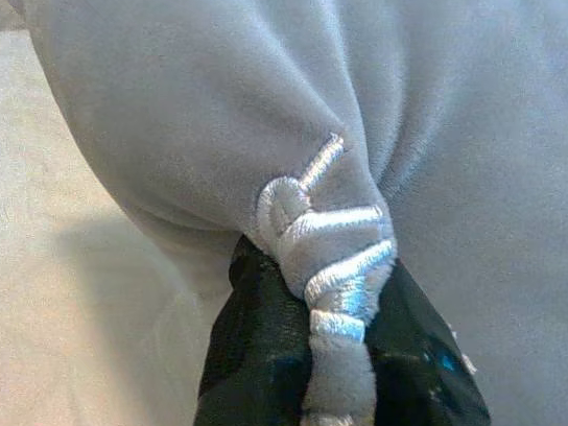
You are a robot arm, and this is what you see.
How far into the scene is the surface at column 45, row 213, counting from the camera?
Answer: ~41.2 centimeters
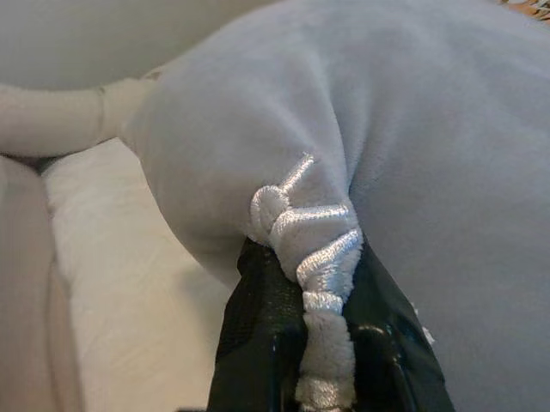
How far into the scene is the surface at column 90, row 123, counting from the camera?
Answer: ~89.9 centimeters
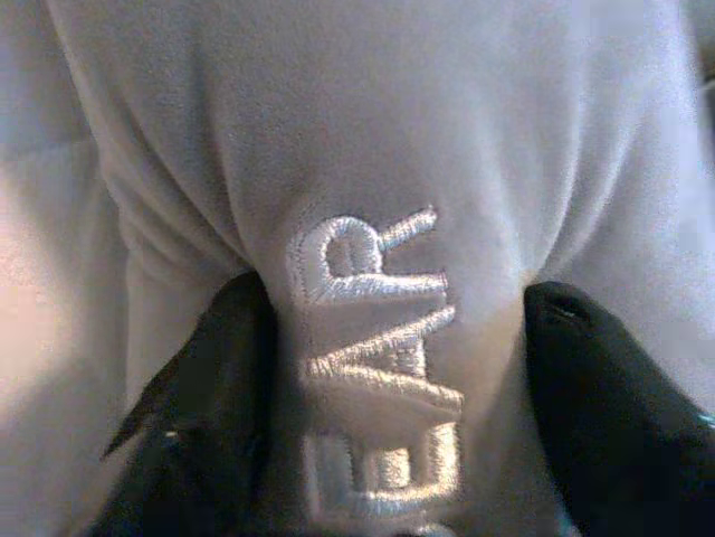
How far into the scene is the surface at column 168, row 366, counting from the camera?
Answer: ~6.7 centimeters
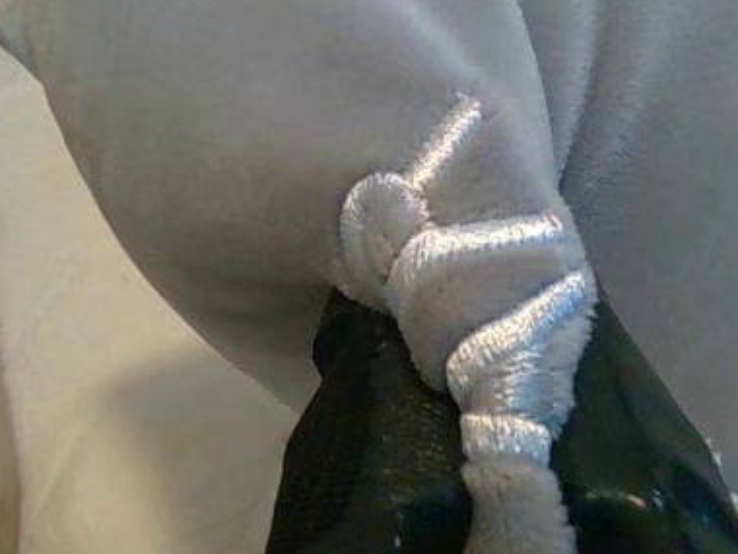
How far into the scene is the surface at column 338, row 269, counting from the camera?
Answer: ~8.1 centimeters
